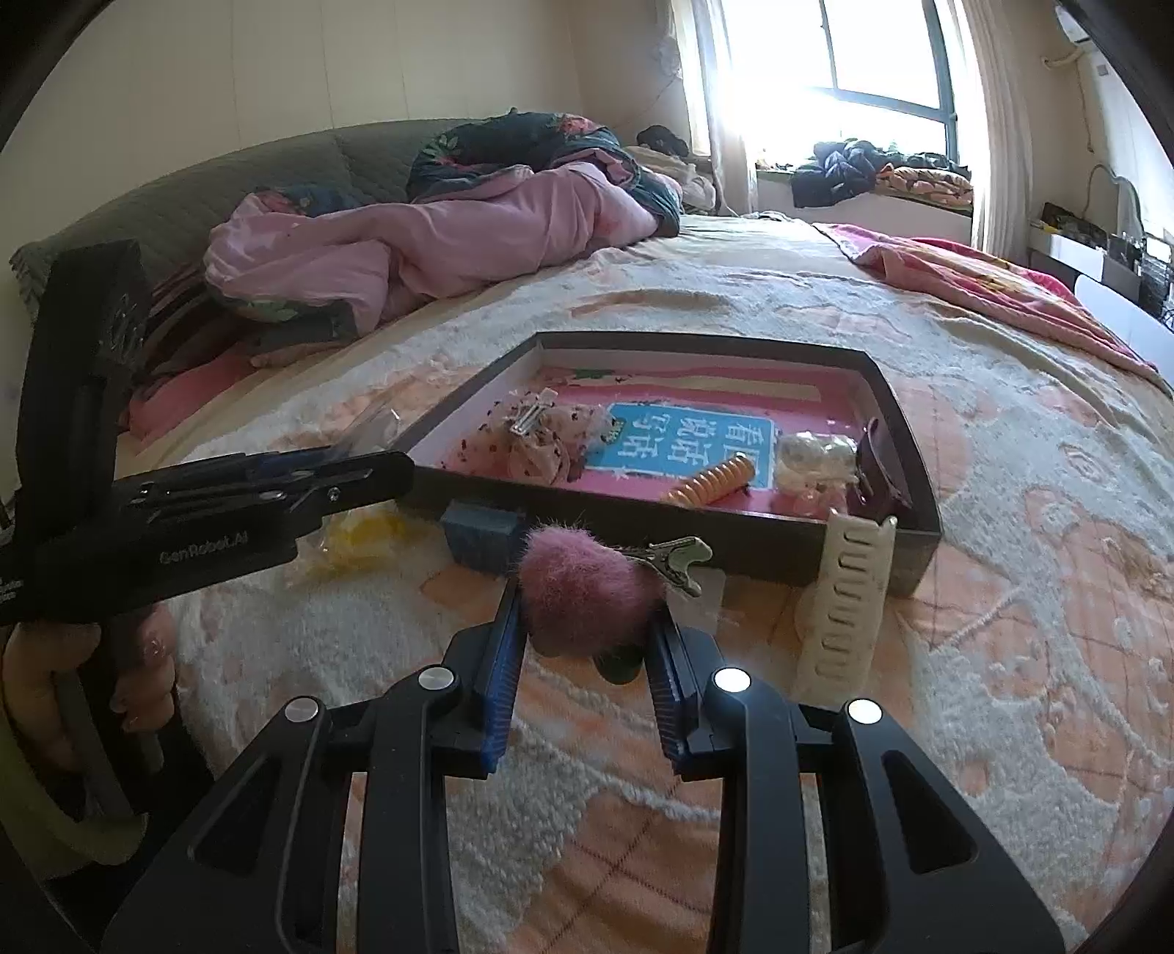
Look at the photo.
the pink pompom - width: 34 millimeters
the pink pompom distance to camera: 101 millimeters
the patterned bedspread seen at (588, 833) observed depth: 113 millimeters
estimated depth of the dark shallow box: 177 millimeters
